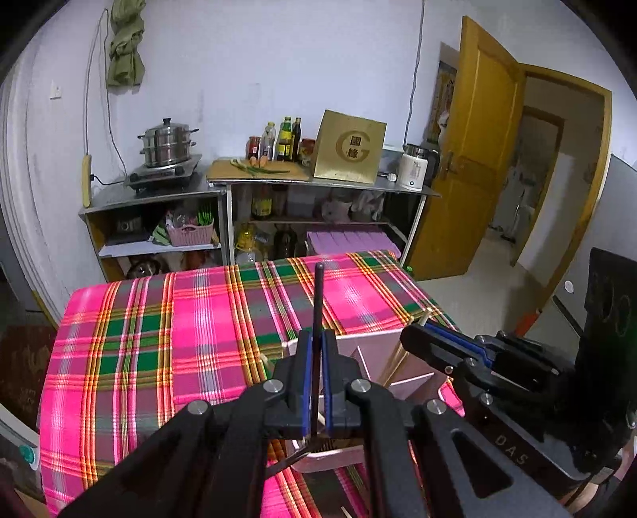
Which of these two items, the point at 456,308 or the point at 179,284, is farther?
the point at 456,308

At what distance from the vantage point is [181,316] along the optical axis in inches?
14.43

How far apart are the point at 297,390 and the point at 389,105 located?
5.517 ft

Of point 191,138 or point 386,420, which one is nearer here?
point 386,420

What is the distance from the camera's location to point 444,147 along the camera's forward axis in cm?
112.9

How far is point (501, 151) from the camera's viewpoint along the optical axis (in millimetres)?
1221

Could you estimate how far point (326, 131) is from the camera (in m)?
0.911

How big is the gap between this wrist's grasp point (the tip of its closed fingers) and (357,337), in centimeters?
10.0

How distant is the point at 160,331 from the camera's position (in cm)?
33.2

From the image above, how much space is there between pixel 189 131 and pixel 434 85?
1.579 m

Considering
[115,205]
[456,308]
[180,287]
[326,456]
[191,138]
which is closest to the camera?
[326,456]

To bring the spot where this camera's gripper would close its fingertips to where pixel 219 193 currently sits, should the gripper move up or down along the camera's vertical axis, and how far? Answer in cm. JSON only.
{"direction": "up", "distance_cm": 35.6}

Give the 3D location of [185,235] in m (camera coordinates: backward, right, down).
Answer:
(-0.980, -0.580, -0.173)

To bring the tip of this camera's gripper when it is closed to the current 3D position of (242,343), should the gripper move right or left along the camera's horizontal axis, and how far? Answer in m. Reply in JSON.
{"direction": "left", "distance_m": 0.109}

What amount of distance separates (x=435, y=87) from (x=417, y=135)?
1.394 feet

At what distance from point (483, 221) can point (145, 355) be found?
7.135 ft

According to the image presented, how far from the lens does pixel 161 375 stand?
27.6cm

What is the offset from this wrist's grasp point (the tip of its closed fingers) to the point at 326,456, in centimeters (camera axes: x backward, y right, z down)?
(-3.0, 1.0, 11.5)

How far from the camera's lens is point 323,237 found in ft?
4.598

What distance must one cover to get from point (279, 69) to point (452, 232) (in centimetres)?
152.5

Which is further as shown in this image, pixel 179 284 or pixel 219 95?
pixel 219 95

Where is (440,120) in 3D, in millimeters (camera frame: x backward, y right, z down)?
(-1101, 745, -904)

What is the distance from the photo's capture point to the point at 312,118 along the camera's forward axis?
1213 mm

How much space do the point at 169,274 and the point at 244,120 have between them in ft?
3.569

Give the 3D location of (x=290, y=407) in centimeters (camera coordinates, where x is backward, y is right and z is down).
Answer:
(-7.3, -0.8, 4.4)

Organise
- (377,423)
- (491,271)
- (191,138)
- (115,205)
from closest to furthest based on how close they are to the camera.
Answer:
(377,423) < (115,205) < (191,138) < (491,271)

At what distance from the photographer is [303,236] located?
150.9 cm
